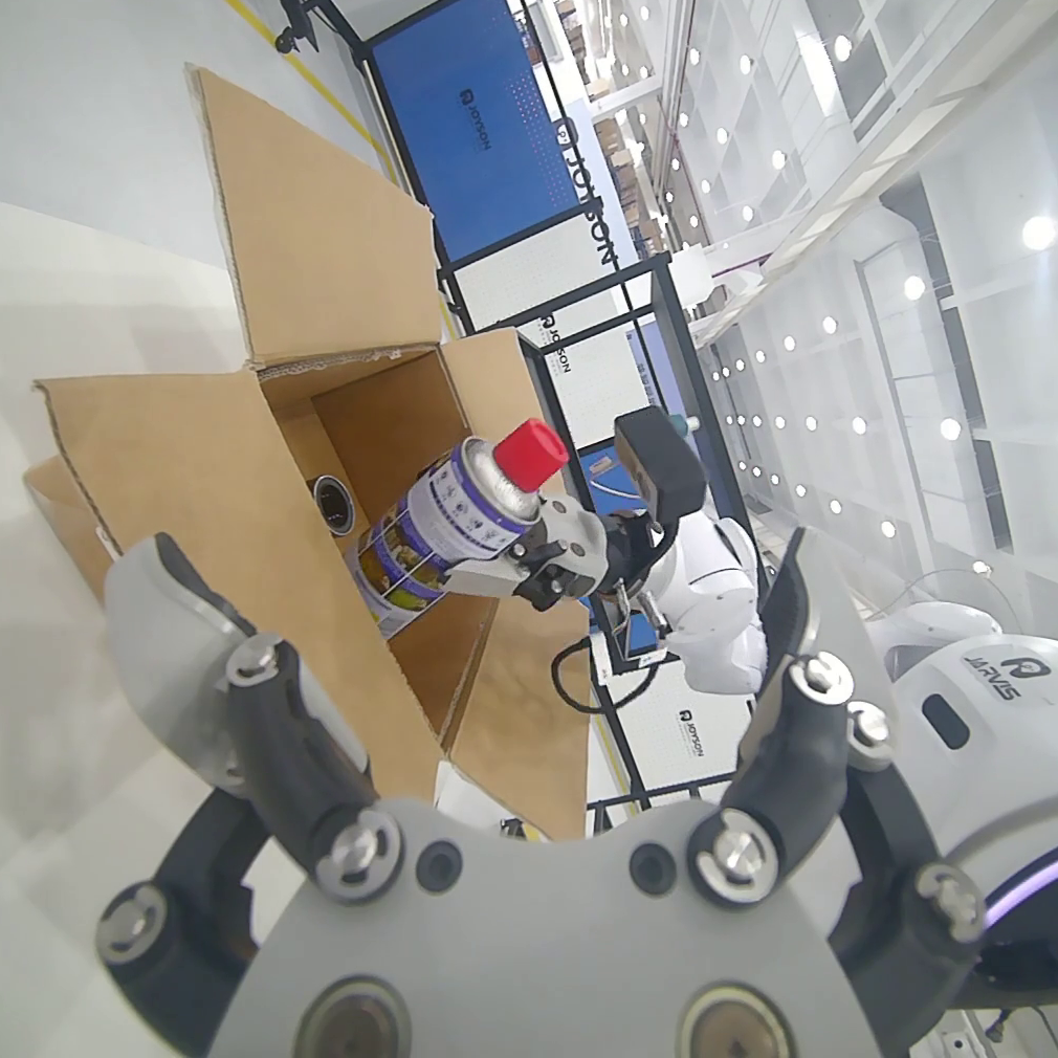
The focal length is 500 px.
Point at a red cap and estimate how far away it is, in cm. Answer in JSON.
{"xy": [528, 457], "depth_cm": 26.8}
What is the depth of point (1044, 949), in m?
0.314
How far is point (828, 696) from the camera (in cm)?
7.4
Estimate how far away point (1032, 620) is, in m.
4.025
